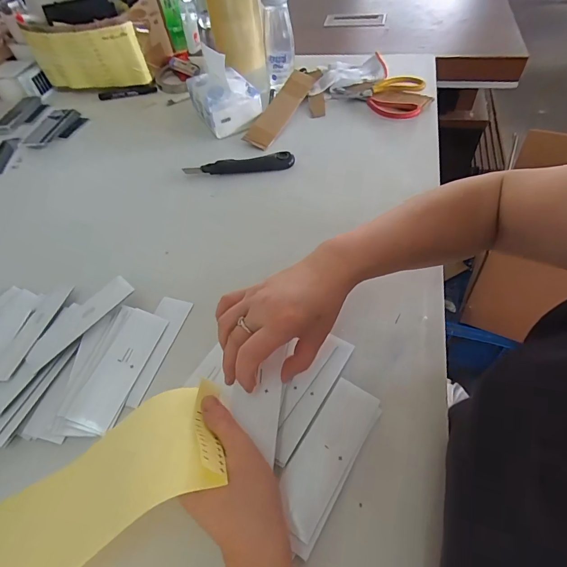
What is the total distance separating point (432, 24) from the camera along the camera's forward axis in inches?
35.78

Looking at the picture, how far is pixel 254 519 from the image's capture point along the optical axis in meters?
0.24

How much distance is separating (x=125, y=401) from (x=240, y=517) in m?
0.20

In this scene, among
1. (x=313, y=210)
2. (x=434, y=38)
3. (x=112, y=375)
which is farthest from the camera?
(x=434, y=38)

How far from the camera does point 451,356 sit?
0.81 meters

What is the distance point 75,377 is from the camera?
1.282ft

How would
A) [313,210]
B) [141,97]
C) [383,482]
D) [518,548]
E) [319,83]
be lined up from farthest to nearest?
[141,97] → [319,83] → [313,210] → [383,482] → [518,548]

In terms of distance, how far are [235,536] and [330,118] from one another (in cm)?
65.9

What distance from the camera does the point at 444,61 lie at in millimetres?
796

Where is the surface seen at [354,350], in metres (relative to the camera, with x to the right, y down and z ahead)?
(0.076, 0.071, 0.383)

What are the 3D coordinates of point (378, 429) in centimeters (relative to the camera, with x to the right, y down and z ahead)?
(9.1, 14.0, 34.4)

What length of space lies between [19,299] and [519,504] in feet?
1.86

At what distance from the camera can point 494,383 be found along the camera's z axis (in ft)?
0.88

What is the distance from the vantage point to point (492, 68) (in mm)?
790

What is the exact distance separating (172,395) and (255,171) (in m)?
0.40

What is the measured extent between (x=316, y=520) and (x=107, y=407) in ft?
0.77

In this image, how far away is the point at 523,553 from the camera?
0.641 ft

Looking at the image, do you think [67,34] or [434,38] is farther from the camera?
[434,38]

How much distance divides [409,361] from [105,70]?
2.767 feet

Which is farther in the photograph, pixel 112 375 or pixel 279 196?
pixel 279 196

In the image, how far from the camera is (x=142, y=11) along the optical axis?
2.471 ft

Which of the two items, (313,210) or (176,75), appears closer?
(313,210)

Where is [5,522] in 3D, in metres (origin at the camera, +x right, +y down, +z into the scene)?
(-0.242, 0.208, 0.313)
